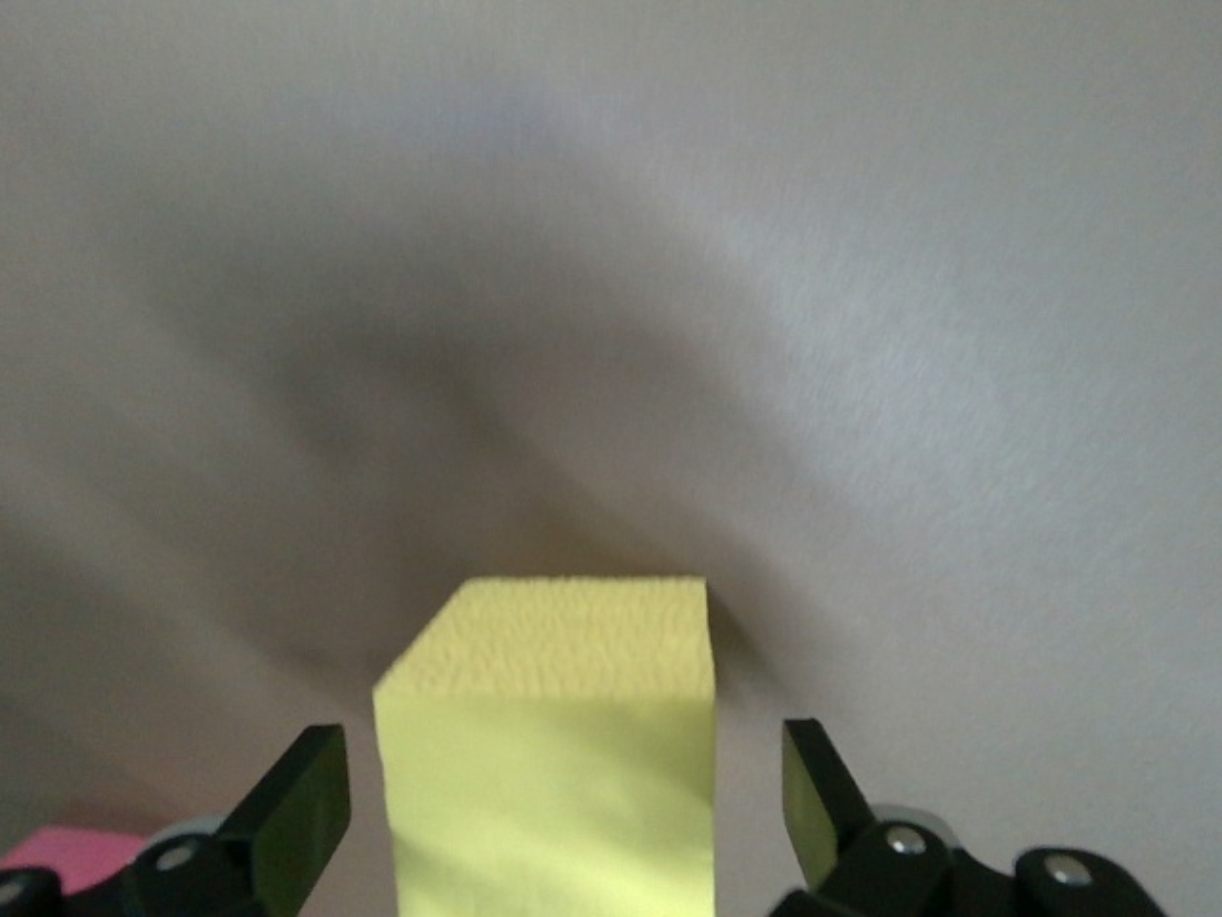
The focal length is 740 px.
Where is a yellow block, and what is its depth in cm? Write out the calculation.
Pixel: (545, 717)
Opposite edges: (380, 747), (713, 747)
Size in pixels = 713 - 380 = 333 px
Physical size: about 5.6 cm
Distance = focal length * physical size / size in pixels = 740 * 5.6 / 333 = 12.4 cm
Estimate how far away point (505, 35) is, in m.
0.16
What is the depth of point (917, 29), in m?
0.15
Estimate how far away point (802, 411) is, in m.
0.17
